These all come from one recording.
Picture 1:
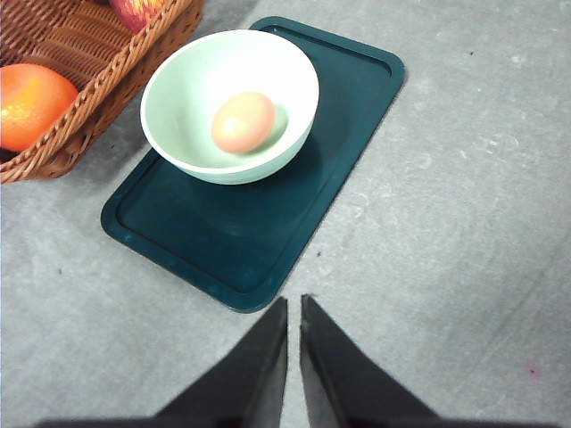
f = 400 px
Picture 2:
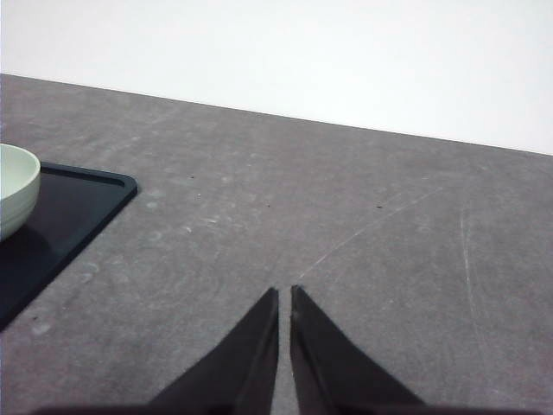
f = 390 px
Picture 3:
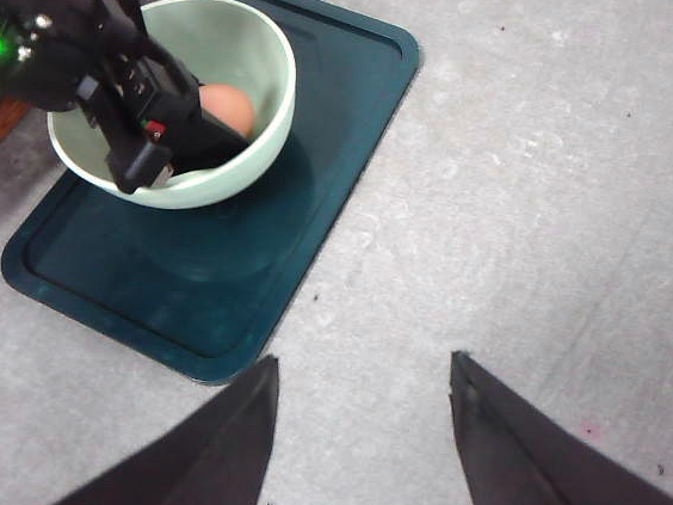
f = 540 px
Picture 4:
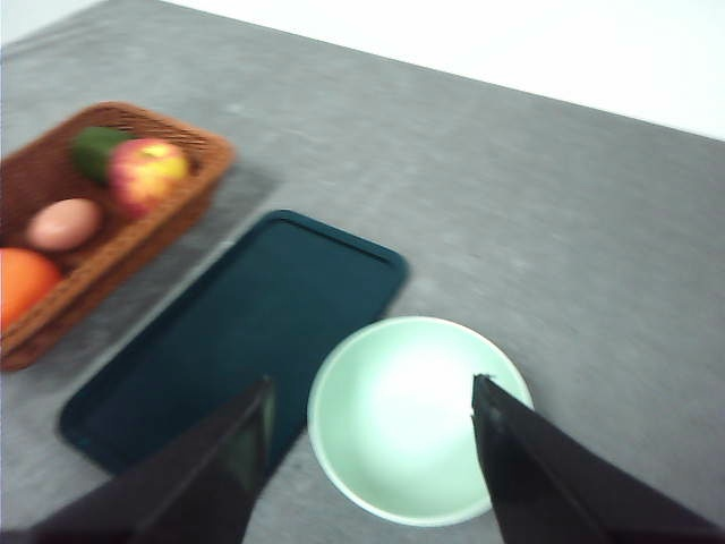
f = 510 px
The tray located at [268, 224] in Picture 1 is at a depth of 12.5 in.
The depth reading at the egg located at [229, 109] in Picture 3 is 12.1 in.
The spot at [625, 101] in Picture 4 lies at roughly 23.7 in from the camera.
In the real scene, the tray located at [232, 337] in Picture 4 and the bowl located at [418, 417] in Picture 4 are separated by 6.4 in, point to point.
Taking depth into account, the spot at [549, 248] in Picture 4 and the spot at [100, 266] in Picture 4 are 15.1 in apart.
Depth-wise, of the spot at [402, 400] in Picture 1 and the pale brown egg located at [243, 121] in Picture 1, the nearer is the spot at [402, 400] in Picture 1.
